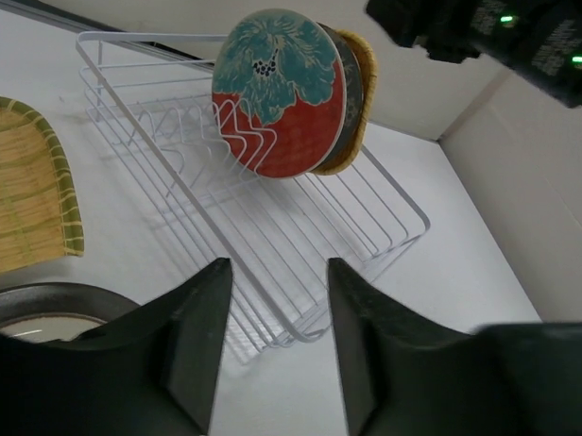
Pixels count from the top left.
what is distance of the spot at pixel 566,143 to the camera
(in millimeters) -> 776
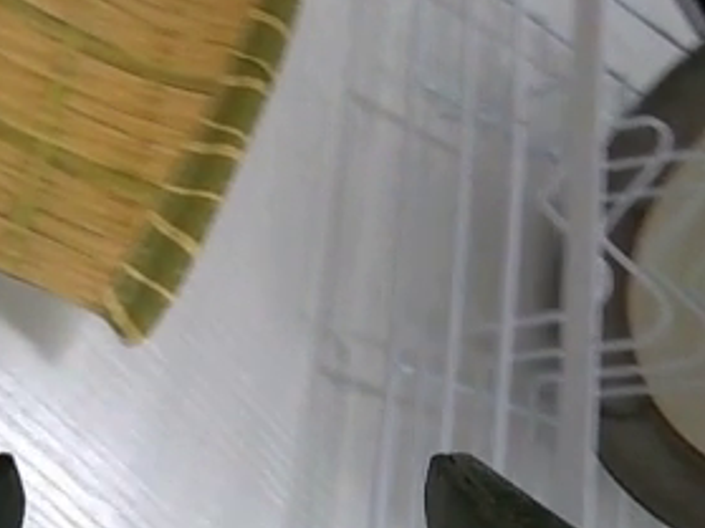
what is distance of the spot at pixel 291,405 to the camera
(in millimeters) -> 334
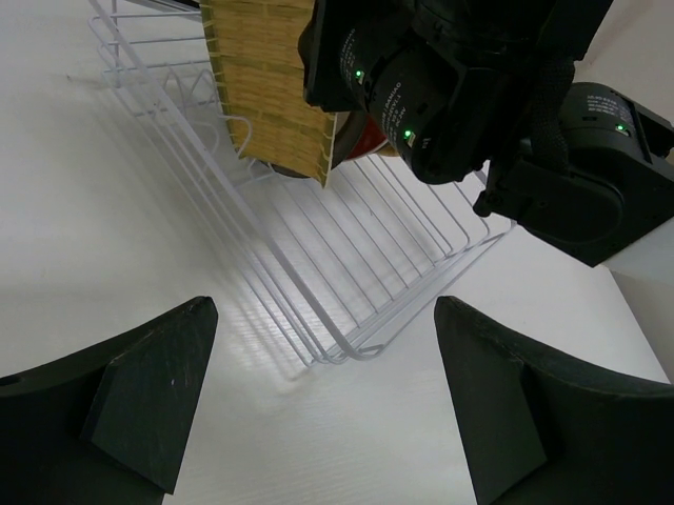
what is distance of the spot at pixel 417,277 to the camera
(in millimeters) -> 521
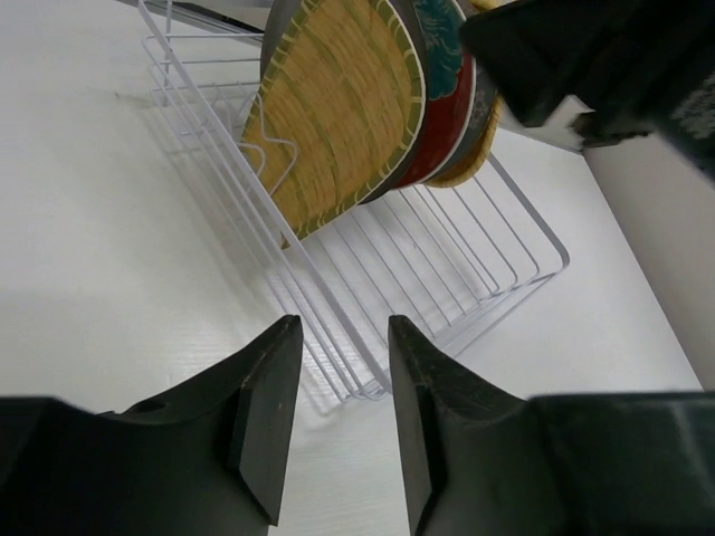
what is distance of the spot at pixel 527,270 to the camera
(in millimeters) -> 631
